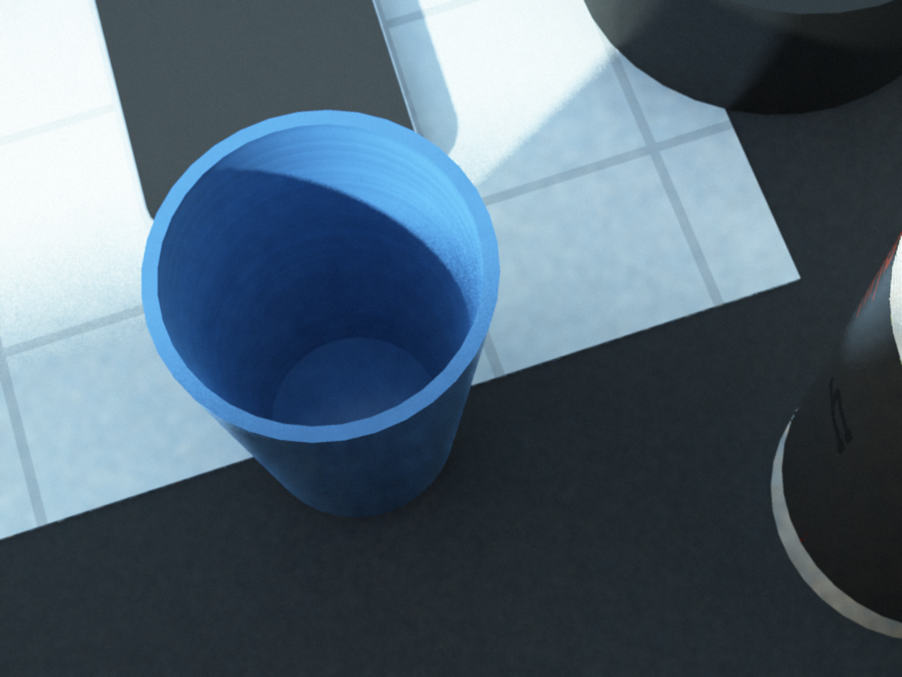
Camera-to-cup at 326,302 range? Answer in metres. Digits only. 0.369
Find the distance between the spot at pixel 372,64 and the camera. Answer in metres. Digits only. 0.409
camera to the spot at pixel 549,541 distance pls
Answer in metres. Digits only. 0.374
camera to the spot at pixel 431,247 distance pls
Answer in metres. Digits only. 0.331
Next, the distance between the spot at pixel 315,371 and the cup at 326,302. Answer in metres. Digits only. 0.023
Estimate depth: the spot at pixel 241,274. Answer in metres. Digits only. 0.338
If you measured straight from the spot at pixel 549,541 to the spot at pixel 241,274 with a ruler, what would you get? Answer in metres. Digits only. 0.097
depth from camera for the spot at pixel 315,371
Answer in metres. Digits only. 0.384
